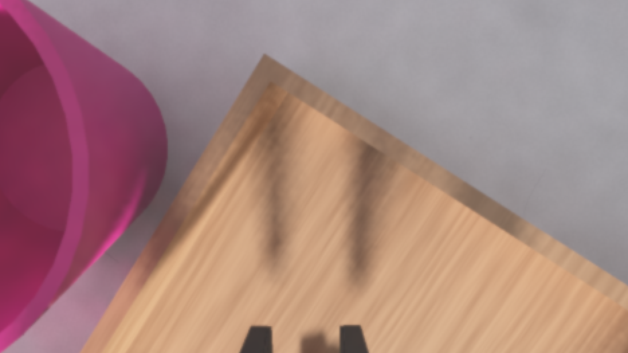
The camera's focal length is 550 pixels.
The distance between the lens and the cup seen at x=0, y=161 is 176 mm.
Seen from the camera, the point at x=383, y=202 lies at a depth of 168 mm.
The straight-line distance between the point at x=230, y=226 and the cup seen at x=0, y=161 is 76 mm.
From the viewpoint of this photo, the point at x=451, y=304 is 169 mm away.
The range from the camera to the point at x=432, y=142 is 167 mm.
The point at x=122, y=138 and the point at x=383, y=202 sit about 79 mm from each other.
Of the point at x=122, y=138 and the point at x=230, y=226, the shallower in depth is the point at x=122, y=138.
